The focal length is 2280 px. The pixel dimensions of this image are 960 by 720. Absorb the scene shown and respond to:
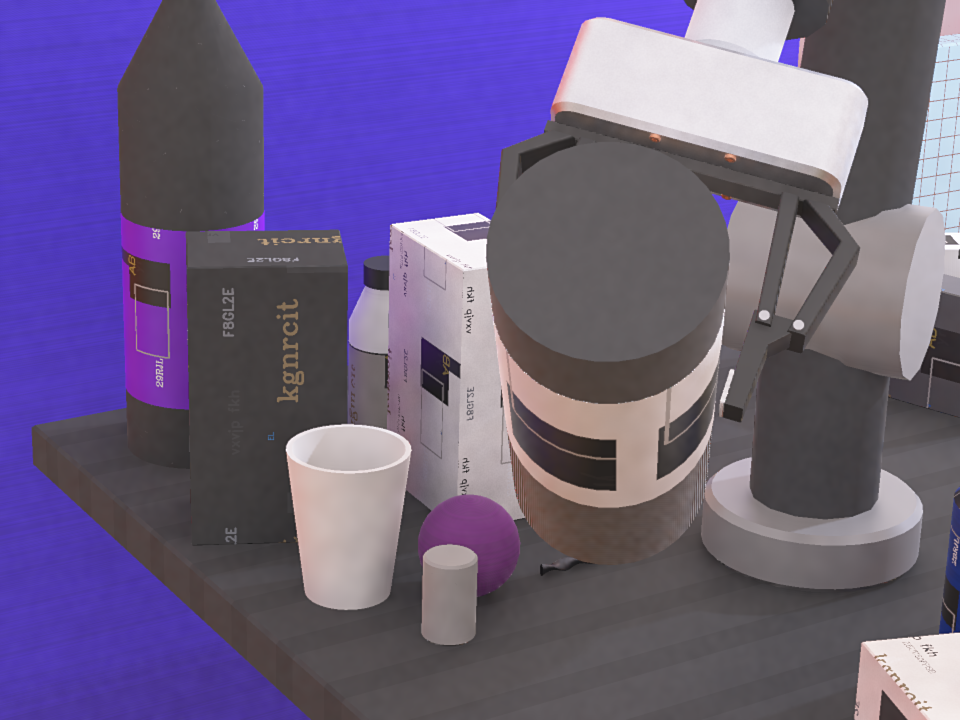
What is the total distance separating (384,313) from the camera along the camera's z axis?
1404 mm

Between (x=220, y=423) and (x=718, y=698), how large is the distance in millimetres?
327

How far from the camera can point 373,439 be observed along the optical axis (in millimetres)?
1266

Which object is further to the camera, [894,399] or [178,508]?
[894,399]

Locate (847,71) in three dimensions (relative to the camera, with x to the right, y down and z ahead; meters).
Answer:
(0.200, -0.157, 1.238)

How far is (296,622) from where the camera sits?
1231mm

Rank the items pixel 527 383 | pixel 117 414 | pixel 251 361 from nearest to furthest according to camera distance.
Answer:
pixel 527 383 < pixel 251 361 < pixel 117 414

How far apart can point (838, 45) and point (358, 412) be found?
0.388 metres

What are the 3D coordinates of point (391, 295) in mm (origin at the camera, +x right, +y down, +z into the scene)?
(-53, -39, 1376)

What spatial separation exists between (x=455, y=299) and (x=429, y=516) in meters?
0.130

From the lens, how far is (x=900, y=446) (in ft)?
4.877

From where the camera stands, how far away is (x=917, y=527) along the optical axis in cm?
130.2

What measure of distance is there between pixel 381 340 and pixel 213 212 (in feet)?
0.430

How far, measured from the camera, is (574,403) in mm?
845

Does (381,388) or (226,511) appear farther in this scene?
(381,388)

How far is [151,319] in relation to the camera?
54.78 inches

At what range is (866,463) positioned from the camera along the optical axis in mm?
1289
